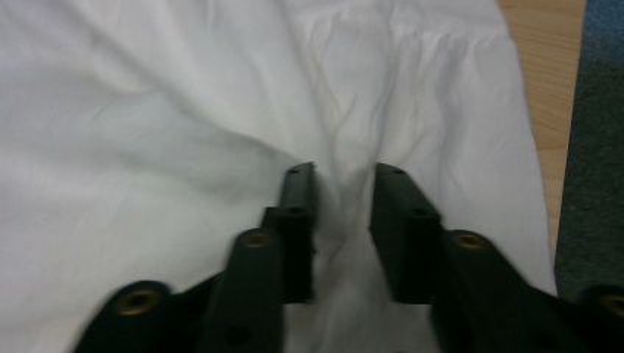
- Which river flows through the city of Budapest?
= The Danube flows through Budapest.
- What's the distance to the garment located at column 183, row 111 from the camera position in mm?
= 167
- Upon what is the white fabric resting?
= A light wood-coloured surface.
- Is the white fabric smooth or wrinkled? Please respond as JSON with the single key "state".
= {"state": "wrinkled"}
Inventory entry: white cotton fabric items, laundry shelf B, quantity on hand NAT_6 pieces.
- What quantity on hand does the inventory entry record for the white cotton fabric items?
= NAT_6 pieces
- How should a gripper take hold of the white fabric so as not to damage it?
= Pinch a fold gently, without jerking.
